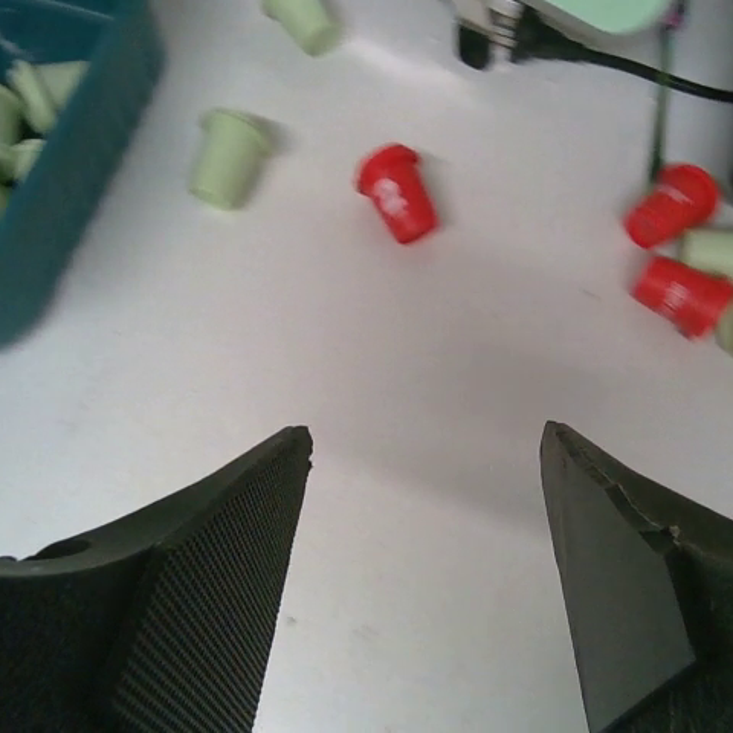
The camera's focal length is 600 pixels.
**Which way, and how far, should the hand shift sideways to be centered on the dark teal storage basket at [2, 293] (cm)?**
16.9cm left

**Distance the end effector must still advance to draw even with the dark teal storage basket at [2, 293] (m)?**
0.099m

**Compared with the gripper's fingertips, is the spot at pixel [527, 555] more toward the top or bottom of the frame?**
bottom

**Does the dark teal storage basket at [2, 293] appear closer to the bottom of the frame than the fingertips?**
no

